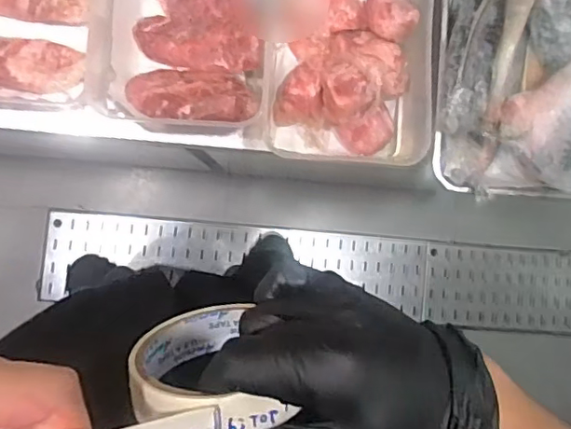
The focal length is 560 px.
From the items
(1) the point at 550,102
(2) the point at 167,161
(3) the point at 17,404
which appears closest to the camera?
(3) the point at 17,404

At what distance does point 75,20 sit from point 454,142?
40.2 cm

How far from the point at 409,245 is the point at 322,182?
11.66 inches

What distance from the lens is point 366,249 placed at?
1.421 m

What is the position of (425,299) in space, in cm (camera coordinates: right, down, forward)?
(36.7, 21.8, 145.5)

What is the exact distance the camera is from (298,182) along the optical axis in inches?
52.01

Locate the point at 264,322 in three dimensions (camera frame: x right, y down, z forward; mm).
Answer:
(-9, 51, 277)

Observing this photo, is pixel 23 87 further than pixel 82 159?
No

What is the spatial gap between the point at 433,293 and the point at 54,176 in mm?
986

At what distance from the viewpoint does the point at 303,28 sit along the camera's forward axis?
549 mm

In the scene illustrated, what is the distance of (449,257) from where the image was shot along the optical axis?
1.439 meters

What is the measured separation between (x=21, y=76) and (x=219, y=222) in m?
0.859

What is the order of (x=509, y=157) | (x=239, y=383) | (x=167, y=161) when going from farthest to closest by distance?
1. (x=167, y=161)
2. (x=509, y=157)
3. (x=239, y=383)

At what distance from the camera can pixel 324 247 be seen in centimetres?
143.4

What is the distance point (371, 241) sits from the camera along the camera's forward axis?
141.7cm

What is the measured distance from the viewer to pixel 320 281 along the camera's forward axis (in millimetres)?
281

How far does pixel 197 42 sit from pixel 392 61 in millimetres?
198

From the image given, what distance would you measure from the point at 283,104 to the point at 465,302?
1.080 m

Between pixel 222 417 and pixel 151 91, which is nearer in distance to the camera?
pixel 222 417

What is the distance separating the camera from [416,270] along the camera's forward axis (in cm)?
144.0

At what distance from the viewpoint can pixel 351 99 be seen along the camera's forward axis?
51.8 centimetres

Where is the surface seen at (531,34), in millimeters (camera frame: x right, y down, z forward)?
(266, -194, 567)

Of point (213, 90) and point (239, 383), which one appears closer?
point (239, 383)
